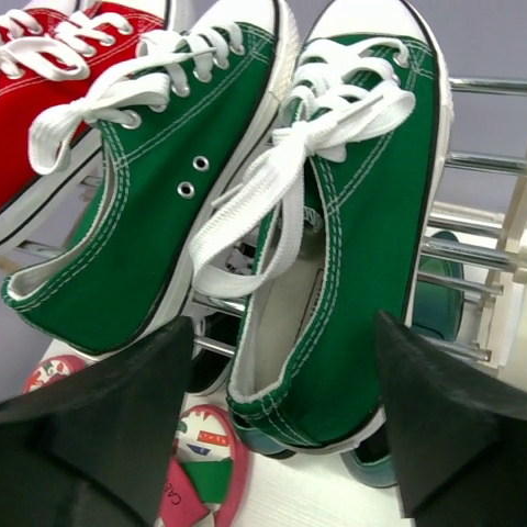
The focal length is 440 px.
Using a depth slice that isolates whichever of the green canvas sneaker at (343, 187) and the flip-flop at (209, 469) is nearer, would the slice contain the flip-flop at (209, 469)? No.
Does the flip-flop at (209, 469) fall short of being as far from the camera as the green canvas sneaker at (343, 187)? No.
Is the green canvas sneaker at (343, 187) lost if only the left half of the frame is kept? Yes.
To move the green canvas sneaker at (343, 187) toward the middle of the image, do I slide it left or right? Left.
